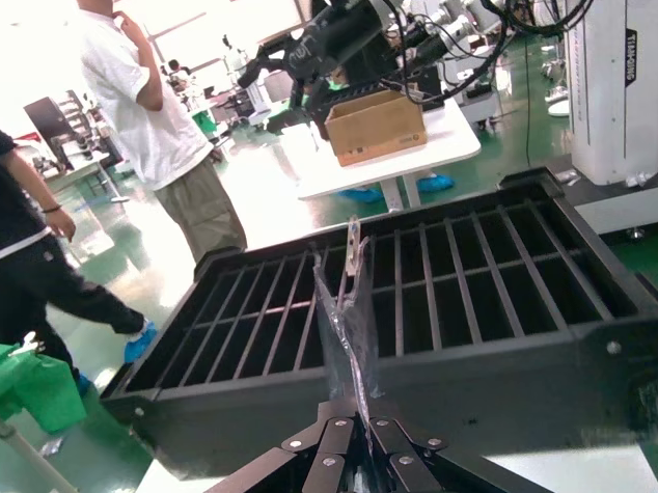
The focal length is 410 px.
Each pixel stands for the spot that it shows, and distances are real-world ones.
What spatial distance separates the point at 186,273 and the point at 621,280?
119.04 inches

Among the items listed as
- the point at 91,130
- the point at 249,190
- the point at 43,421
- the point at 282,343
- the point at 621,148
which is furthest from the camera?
the point at 91,130

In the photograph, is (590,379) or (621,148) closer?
(590,379)

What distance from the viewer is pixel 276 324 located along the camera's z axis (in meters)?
0.57

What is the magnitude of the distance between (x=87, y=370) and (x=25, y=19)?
534.2 cm

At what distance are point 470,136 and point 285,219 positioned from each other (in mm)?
2259

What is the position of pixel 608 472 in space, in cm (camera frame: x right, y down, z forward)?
(26.7, 21.6, 38.7)

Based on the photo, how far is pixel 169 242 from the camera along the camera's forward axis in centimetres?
381.4

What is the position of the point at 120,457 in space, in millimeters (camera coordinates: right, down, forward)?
(-850, 861, 1646)

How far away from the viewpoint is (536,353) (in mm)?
349

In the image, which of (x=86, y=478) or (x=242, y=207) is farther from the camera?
(x=242, y=207)

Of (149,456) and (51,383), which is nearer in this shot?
(51,383)

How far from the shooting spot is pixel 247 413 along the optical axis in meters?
0.44

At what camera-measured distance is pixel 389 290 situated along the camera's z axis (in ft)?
1.73

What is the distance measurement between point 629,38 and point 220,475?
1756 mm

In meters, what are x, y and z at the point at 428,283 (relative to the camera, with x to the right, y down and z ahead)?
(0.123, 0.046, 0.507)

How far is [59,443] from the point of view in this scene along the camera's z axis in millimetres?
1835

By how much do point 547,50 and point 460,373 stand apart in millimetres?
5631

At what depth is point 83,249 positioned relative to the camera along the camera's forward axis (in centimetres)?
446.3

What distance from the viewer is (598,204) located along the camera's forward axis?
1577mm

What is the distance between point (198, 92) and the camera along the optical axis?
670.5 cm

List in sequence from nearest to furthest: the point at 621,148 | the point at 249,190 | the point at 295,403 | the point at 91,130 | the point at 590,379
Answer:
the point at 590,379
the point at 295,403
the point at 621,148
the point at 249,190
the point at 91,130

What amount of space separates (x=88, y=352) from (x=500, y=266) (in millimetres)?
2715
